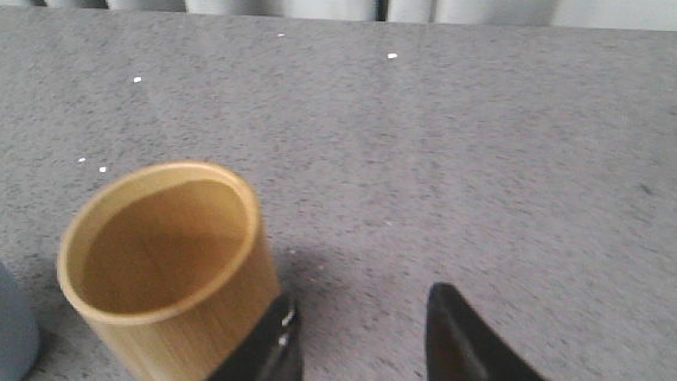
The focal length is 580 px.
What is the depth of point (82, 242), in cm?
24.4
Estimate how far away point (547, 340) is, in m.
0.34
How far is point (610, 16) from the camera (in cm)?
55.0
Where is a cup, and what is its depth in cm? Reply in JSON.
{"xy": [166, 270], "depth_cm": 29.8}
